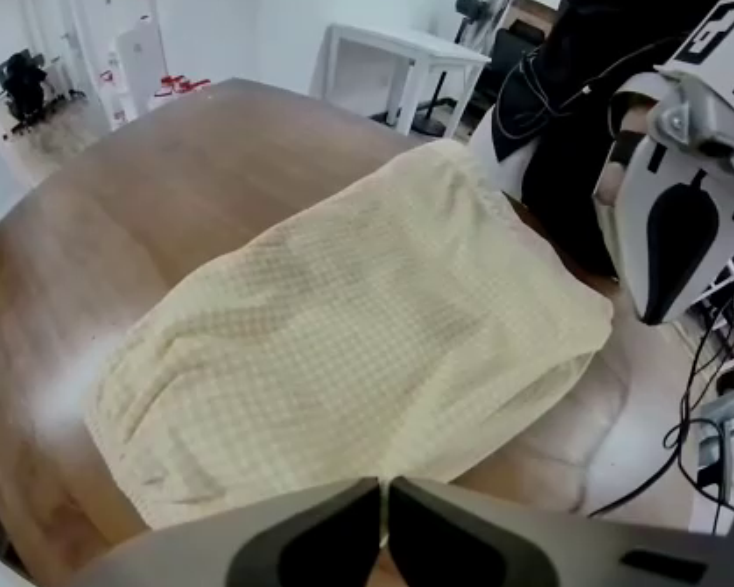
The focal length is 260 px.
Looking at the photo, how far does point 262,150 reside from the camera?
0.311m

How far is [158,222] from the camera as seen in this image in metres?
0.224

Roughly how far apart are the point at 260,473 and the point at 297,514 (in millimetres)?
83

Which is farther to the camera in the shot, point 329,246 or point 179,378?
point 329,246

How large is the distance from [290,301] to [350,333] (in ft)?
0.161

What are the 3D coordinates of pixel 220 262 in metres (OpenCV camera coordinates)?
(-0.113, -0.027, 0.196)

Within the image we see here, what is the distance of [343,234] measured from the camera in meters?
0.236

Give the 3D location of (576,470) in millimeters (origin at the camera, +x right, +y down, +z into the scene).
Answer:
(179, 140, 152)

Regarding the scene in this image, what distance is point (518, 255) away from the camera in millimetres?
252

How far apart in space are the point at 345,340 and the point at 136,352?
0.147m

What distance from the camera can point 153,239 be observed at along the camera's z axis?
21.0 centimetres

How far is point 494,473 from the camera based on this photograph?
5.78 inches

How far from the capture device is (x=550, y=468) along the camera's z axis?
152 mm

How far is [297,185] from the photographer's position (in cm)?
27.9

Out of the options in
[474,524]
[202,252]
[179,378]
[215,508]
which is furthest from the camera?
[202,252]

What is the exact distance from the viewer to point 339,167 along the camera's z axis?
30.9 cm

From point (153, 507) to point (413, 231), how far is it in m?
0.292

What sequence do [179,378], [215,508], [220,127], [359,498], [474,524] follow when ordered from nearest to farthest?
[474,524], [359,498], [215,508], [179,378], [220,127]

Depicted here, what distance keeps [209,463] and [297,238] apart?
0.176 metres

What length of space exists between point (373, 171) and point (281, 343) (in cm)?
24.1

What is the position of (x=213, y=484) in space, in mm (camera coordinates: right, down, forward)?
(-88, 101, 112)

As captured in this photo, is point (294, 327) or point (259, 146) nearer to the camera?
point (294, 327)

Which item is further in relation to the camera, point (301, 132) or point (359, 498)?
point (301, 132)
